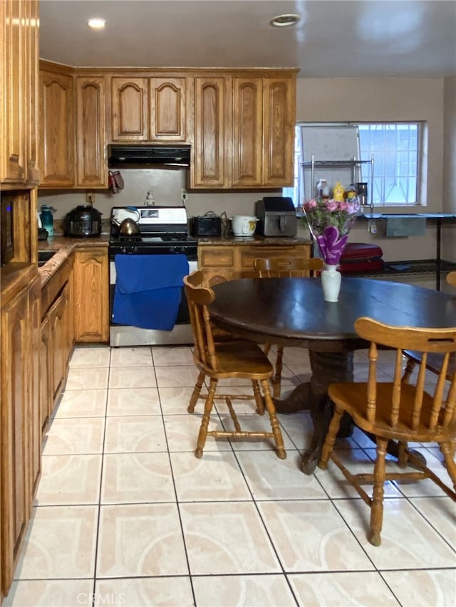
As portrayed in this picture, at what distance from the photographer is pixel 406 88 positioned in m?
5.36

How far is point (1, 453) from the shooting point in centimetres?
164

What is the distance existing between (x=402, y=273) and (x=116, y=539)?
381 cm

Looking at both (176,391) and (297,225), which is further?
(297,225)

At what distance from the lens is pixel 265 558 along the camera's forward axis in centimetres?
204

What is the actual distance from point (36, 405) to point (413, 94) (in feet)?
14.9

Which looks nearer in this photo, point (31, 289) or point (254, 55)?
point (31, 289)

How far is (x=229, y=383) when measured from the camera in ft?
12.7

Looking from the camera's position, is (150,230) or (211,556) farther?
(150,230)

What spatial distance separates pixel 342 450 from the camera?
2.89 metres

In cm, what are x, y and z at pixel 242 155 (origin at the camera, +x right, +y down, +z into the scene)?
(12, -121, 493)

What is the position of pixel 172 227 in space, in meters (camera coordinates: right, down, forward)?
(-0.47, -0.64, 5.05)

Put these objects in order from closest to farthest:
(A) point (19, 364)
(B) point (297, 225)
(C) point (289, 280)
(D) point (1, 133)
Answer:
(D) point (1, 133), (A) point (19, 364), (C) point (289, 280), (B) point (297, 225)

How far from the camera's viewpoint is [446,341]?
6.70 feet

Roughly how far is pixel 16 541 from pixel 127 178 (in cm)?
383

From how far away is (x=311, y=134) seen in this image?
17.6 feet

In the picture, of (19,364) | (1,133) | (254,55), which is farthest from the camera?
(254,55)

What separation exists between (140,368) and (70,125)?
2018mm

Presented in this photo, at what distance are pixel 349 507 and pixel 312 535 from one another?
0.87 ft

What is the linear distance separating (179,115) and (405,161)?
218 cm

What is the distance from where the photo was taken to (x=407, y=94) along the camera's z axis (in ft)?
17.6

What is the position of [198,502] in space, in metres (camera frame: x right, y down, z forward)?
(-0.12, 0.80, 2.40)

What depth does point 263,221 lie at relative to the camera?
5035 mm
